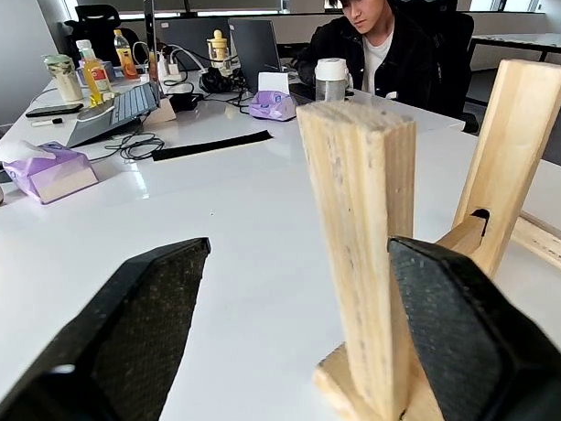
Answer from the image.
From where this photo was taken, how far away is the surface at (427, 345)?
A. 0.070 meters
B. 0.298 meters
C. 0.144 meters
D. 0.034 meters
A

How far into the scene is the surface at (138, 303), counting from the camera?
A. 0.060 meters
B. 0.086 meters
A

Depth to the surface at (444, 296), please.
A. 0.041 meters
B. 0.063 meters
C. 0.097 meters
B

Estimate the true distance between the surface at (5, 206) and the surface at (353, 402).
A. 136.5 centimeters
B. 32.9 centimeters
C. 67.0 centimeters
C

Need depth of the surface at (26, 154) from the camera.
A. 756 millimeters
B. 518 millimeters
B

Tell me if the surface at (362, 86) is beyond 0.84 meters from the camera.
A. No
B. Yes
B

